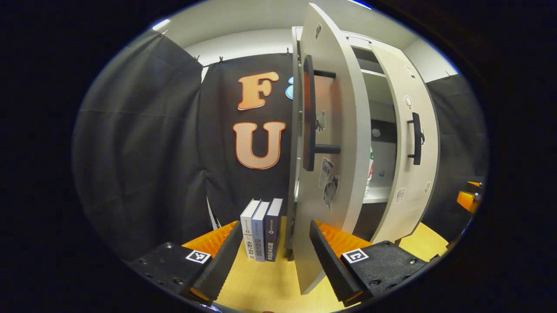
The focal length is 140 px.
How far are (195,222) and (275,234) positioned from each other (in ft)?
2.133

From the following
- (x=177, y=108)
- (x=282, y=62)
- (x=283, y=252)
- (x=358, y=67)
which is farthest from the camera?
(x=282, y=62)

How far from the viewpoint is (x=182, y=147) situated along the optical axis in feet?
2.199

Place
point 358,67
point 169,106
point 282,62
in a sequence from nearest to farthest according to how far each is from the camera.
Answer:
point 358,67 → point 169,106 → point 282,62

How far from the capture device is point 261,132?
2.709 feet

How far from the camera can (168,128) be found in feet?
1.855

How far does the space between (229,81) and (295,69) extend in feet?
2.436

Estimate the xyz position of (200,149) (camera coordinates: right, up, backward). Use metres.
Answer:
(-0.502, 0.069, -0.800)

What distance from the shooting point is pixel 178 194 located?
62.1cm

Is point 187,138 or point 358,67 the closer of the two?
point 358,67

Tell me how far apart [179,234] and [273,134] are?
923 millimetres

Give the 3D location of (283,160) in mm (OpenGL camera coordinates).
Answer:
(35, -13, -824)

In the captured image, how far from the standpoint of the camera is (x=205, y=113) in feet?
2.620

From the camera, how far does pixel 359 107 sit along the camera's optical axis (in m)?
0.096

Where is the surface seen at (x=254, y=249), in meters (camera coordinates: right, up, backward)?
(-0.084, -0.373, -0.400)

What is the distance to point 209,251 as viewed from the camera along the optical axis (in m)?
0.074

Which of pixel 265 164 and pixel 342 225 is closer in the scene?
pixel 342 225

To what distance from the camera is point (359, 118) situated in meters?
0.097

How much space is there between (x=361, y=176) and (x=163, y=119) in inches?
32.87

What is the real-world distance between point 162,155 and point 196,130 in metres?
0.311

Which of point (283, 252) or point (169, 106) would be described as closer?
point (283, 252)

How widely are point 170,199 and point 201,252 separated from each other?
0.757 meters

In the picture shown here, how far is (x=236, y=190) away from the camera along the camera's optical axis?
90.4cm
